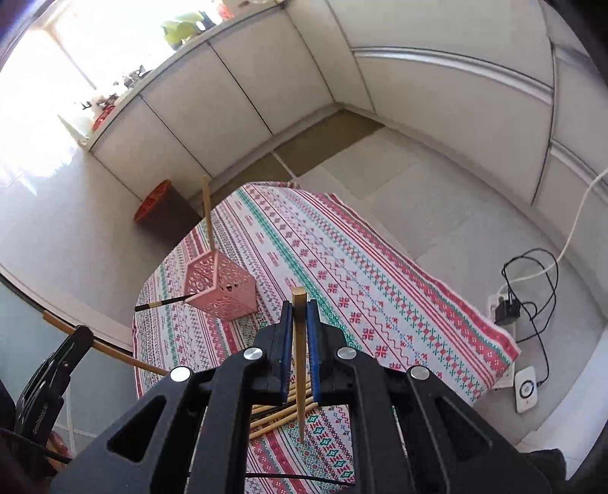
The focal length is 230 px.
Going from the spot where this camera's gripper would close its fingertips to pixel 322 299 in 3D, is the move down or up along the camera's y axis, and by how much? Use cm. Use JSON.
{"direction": "down", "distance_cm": 3.1}

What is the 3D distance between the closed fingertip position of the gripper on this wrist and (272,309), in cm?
23.3

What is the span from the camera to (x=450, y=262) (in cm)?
49.9

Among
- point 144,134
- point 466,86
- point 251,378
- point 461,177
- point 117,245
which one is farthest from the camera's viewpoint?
point 144,134

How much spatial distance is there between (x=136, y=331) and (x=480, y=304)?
0.869m

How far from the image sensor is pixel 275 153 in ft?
3.912

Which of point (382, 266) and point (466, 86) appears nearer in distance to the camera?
point (382, 266)

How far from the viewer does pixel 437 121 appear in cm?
53.9

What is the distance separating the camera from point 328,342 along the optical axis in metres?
0.085

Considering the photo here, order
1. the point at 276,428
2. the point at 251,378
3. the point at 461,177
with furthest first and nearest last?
the point at 461,177
the point at 276,428
the point at 251,378

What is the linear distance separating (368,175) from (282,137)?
62.6cm

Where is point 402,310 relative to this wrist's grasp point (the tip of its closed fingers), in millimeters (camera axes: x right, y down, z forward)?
(124, 36, 131)

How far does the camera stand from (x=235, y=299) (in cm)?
32.3

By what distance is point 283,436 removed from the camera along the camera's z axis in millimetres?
232

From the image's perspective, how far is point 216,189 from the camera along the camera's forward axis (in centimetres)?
124.2

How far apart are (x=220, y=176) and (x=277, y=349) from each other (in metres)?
1.275

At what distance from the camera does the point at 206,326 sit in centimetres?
39.5

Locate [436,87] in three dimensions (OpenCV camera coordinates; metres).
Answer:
(0.370, -0.446, 0.437)

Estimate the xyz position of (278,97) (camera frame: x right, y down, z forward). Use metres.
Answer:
(-0.110, -0.778, 0.999)

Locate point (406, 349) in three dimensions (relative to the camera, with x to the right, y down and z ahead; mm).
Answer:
(123, 114, 235)

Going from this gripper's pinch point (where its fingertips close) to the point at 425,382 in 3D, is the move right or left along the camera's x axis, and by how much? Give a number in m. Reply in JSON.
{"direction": "right", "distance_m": 0.039}

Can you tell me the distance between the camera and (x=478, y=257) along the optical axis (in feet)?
1.523

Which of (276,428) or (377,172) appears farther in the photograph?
(377,172)

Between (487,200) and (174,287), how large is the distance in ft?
2.939

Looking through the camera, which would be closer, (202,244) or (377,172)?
(202,244)

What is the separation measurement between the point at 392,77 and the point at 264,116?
0.696m

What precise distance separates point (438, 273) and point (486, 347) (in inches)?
13.51
